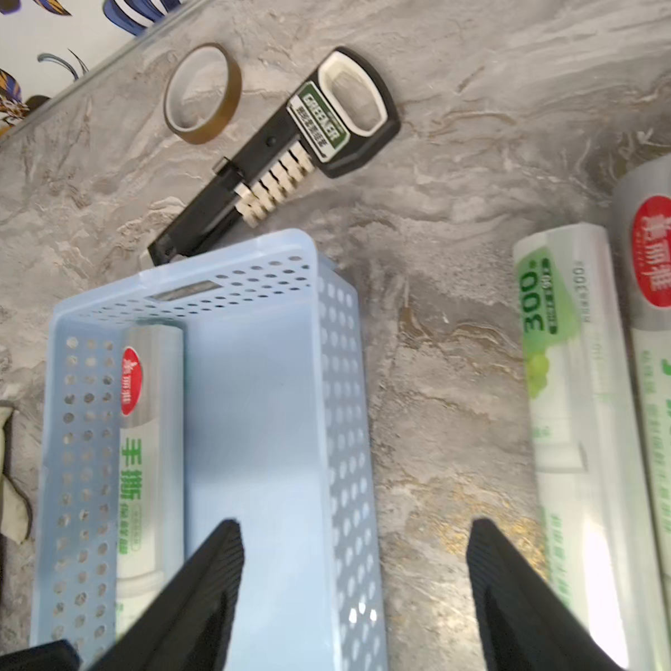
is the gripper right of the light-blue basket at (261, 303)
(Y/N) Y
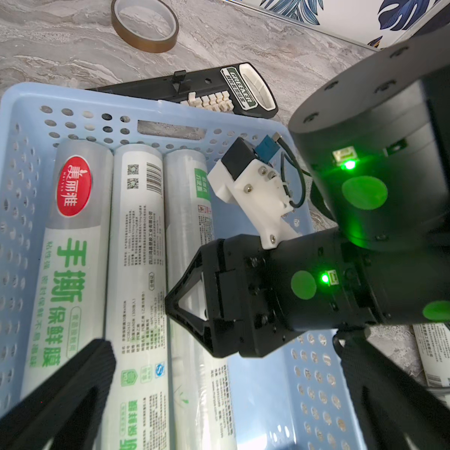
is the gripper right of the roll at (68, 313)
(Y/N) Y
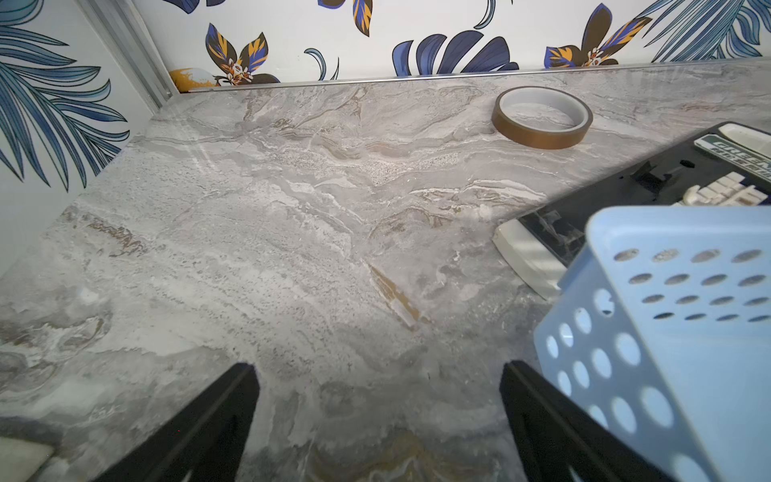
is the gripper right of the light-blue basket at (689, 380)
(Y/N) N
